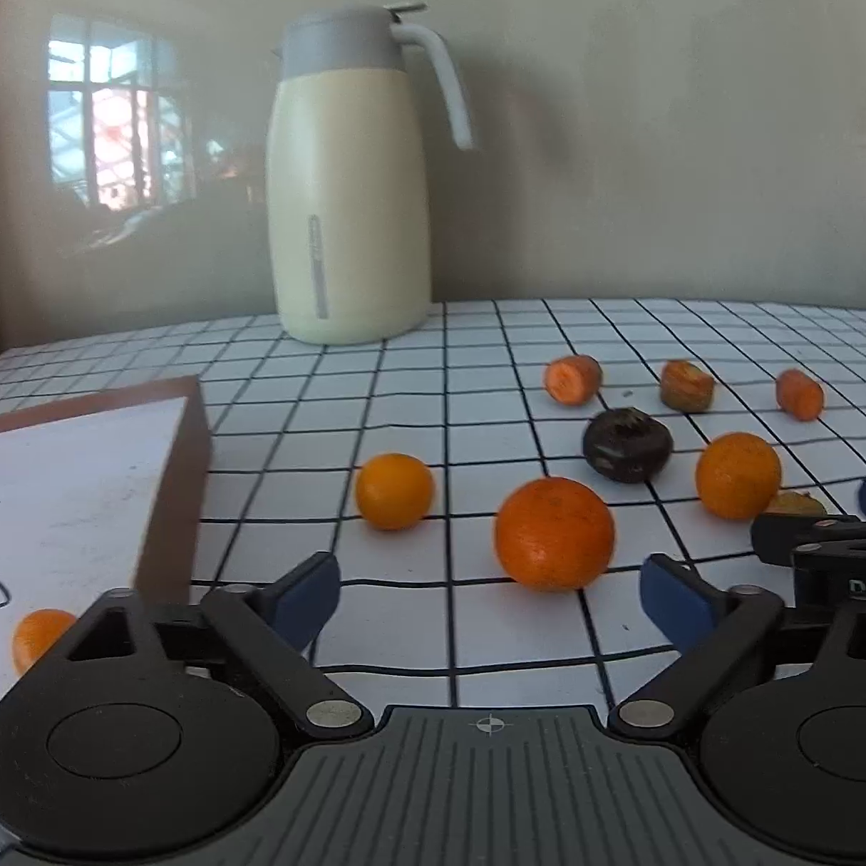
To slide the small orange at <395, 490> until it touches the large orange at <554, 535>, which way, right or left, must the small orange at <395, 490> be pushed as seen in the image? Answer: right
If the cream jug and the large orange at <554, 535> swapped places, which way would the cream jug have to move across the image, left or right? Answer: right
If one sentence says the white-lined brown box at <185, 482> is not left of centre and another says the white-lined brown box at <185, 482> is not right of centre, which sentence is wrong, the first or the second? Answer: the first
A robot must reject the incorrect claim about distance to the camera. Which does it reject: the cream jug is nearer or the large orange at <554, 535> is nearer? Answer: the cream jug is nearer
